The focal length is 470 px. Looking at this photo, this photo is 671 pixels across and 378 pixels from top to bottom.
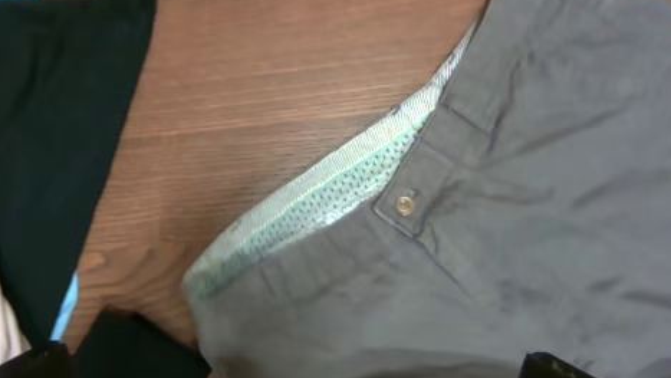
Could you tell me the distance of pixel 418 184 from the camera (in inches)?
15.25

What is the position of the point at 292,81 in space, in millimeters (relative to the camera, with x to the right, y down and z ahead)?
(-36, -89, 390)

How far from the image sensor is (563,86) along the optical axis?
0.413 m

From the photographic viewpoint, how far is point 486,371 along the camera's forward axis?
1.247ft

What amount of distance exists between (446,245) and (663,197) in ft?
0.617

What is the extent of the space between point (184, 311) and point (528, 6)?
1.268ft

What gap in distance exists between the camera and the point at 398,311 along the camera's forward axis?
1.235 ft

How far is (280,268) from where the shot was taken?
36.8 cm

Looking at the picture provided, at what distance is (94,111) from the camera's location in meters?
0.358

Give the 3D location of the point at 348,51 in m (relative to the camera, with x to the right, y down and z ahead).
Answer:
(0.010, -0.116, 0.398)

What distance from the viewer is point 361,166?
38.5 cm

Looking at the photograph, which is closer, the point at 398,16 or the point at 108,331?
the point at 108,331

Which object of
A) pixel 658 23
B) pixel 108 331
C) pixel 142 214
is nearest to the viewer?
pixel 108 331

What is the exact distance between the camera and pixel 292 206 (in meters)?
0.375

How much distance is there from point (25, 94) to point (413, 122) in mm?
310

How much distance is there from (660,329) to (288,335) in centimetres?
30.4

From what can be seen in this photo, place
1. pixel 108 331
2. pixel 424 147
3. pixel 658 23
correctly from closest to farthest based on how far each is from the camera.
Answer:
pixel 108 331 → pixel 424 147 → pixel 658 23

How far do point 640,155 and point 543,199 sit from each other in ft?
0.303

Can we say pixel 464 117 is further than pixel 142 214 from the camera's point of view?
Yes

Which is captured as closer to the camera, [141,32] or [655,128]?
[141,32]

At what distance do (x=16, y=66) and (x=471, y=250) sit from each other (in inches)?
15.41

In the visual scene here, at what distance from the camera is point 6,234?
334mm

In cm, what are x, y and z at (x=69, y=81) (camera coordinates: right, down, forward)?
(-21.0, -8.5, 35.5)
